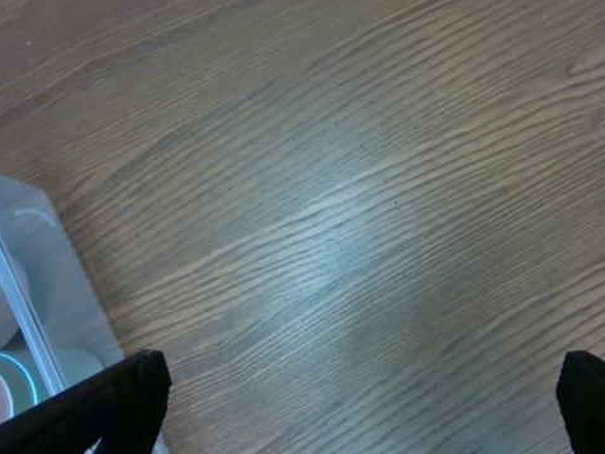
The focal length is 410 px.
* **the container @ (31, 251) separation from fingertips (centimetres):** 33
